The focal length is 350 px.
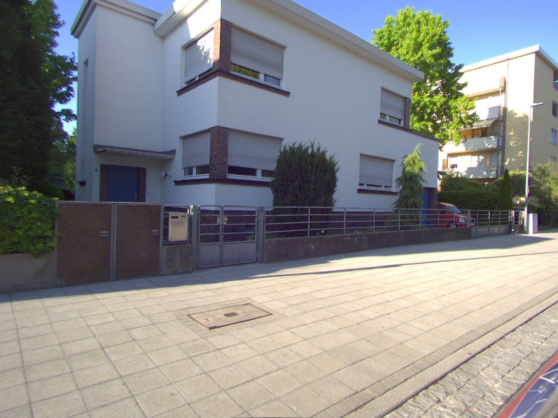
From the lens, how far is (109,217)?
18.0ft

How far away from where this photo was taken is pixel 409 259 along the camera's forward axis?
8667 millimetres

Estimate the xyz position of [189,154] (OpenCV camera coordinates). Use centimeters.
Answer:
(-310, -181, 1186)

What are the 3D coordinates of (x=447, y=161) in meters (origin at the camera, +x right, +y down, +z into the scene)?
(18.30, -4.98, 37.85)

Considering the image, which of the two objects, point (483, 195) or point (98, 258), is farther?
point (483, 195)

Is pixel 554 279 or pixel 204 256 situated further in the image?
pixel 554 279

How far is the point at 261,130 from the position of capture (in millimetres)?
11218

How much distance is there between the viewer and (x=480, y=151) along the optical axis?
117ft

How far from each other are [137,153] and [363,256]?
816cm

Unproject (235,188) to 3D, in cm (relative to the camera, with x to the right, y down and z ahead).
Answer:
(-135, -60, 1063)

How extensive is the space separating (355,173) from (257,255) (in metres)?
8.14

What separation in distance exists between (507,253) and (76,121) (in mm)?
16194

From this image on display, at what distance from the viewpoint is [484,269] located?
8.06 metres

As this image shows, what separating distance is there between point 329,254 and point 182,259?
392 cm

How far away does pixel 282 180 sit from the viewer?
9.43 m

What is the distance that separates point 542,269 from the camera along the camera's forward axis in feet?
28.3

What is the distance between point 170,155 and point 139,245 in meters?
7.13

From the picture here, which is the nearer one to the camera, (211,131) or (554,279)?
(554,279)

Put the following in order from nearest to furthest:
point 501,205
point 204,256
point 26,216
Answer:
point 26,216, point 204,256, point 501,205

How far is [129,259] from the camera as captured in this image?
5.71 metres

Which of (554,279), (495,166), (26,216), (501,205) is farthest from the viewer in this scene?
(495,166)

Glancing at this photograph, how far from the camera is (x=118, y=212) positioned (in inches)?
220

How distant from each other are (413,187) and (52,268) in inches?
513
